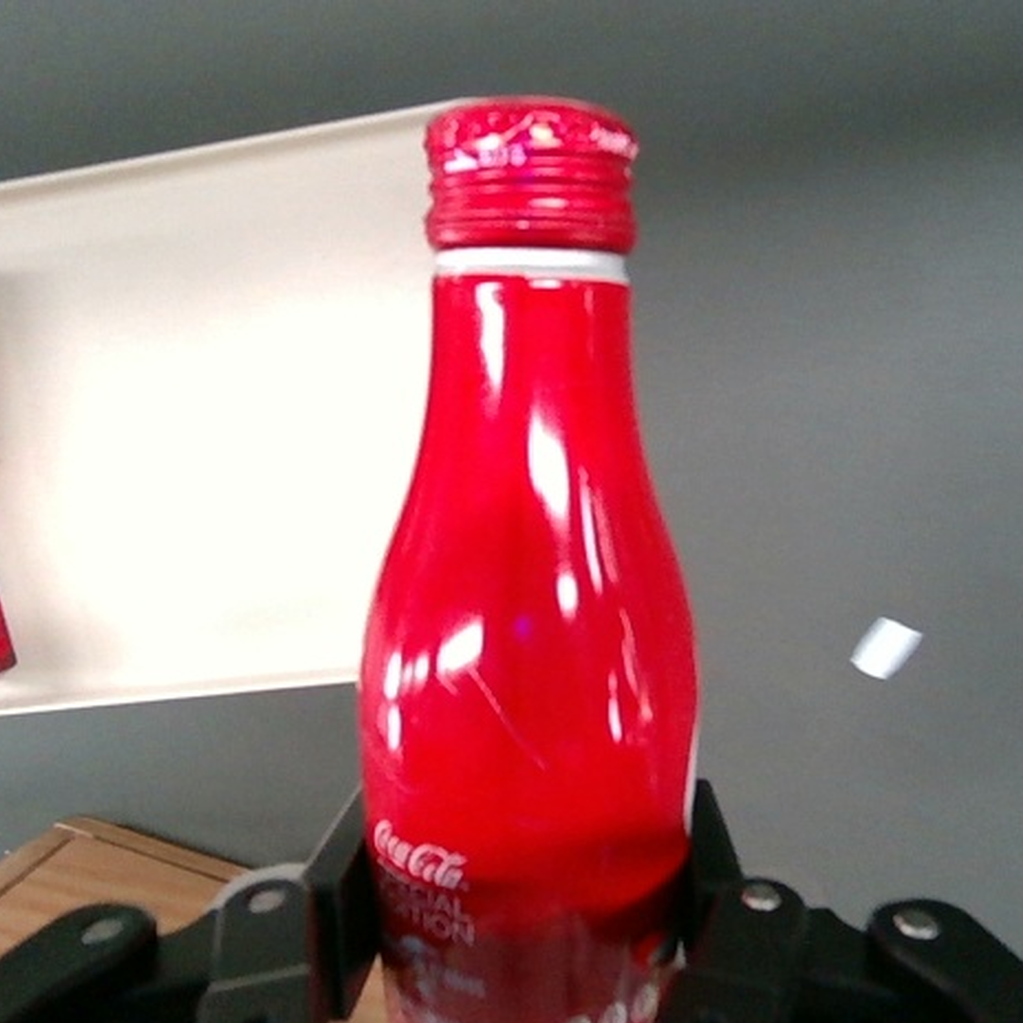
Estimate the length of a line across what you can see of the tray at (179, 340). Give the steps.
Actual size ~ 26.3 cm
Opposite edges: (149, 158), (244, 687)
Size in the image = sqrt((244 - 149)**2 + (687 - 158)**2) = 537 px
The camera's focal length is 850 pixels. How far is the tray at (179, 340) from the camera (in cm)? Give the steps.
Distance = focal length * actual size / size in the image = 850 * 26.3 / 537 = 41.6 cm
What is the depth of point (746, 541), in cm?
40.4
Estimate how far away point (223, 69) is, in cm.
38.6
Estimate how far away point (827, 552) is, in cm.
40.2
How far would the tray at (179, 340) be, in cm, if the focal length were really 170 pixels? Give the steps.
Distance = focal length * actual size / size in the image = 170 * 26.3 / 537 = 8.3 cm
